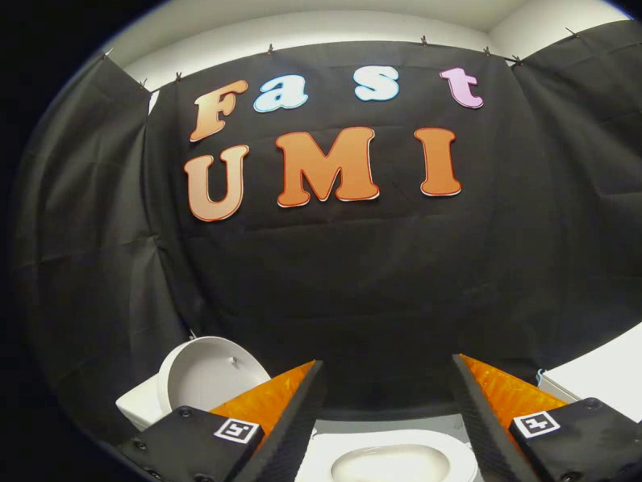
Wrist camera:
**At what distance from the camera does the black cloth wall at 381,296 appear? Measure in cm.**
100 centimeters or so.

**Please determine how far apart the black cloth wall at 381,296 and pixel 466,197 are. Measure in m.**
Straight line: 0.59 meters.

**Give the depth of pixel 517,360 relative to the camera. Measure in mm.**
About 861 millimeters.

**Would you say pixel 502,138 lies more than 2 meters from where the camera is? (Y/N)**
N.

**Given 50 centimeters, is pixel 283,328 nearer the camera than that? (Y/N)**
N.

